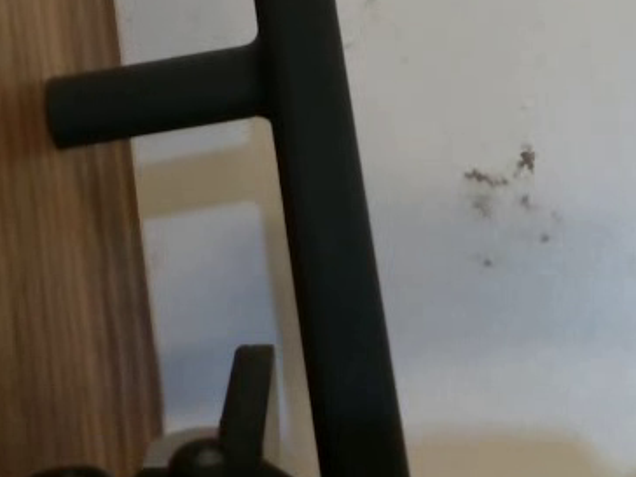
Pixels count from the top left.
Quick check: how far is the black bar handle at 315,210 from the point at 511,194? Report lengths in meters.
approximately 0.078 m
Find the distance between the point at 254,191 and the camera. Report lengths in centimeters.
approximately 25.8 cm
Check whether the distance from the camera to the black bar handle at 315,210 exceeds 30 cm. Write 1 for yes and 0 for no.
0
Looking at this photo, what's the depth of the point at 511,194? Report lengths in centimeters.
approximately 24.7 cm
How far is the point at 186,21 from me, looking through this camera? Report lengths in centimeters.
approximately 26.7 cm
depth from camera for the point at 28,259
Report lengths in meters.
approximately 0.166 m
